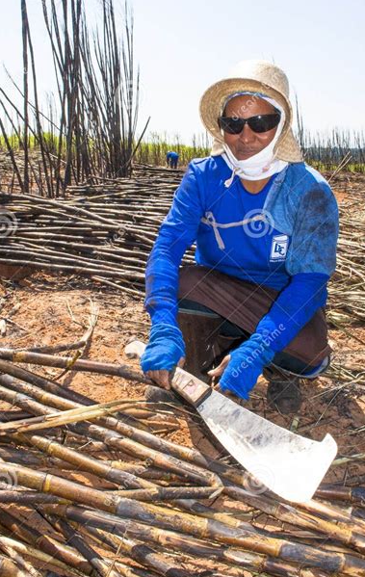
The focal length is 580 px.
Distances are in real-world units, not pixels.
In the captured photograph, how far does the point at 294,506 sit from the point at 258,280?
3.08ft

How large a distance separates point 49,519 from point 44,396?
1.33ft

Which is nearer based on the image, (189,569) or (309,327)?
(189,569)

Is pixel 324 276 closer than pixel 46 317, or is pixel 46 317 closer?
pixel 324 276

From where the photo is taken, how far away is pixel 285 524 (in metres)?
1.62

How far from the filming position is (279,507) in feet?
4.89

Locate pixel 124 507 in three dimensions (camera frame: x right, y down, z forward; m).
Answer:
(-0.14, 0.54, 1.41)

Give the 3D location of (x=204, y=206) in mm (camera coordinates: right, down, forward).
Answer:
(83, -306, 2168)

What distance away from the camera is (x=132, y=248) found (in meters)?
3.67

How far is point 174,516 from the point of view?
1.40 m

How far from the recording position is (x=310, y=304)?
199 cm

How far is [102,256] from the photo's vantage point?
3554mm

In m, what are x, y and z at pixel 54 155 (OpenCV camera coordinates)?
(-1.14, -1.18, 5.18)

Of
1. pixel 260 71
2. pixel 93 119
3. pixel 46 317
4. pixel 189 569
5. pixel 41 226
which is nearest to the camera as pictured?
pixel 189 569

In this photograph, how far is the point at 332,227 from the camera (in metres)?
2.02

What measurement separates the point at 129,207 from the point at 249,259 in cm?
220

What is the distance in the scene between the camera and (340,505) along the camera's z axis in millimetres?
1594

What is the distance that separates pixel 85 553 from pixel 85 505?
0.12m

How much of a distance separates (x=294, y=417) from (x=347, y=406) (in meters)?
0.27

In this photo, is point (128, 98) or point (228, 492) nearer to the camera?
point (228, 492)

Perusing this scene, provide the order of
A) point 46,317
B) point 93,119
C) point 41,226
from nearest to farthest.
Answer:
point 46,317 < point 41,226 < point 93,119

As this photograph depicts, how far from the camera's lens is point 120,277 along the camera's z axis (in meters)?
3.29

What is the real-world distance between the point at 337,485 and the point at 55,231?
257 cm
